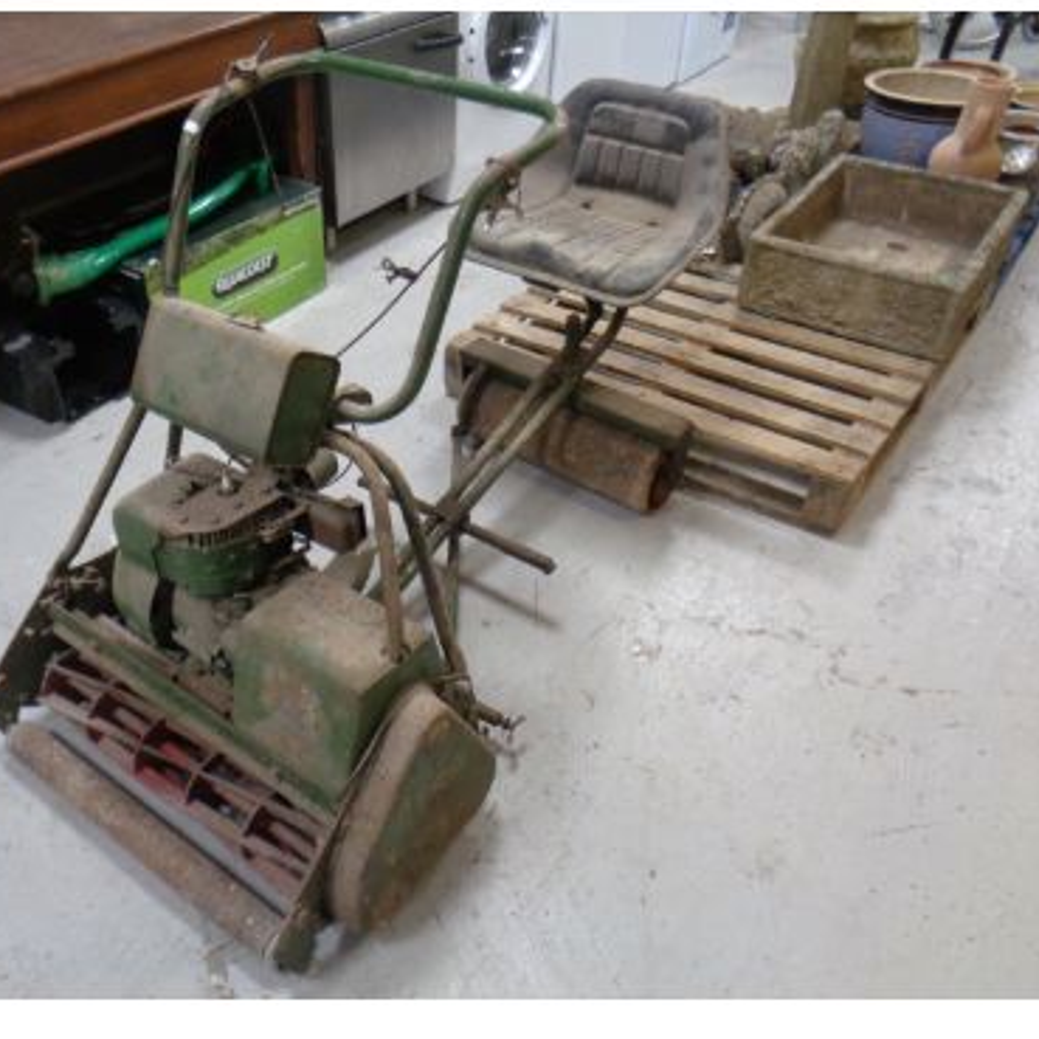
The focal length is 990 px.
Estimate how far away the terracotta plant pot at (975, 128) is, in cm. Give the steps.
Edge pixels: (979, 76), (964, 178)
Actual size ≈ 30.4 cm
Size in pixels = √((979 - 964)² + (178 - 76)²) = 103 px
Distance from the camera = focal length · actual size / size in pixels = 990 · 30.4 / 103 = 292.2 cm
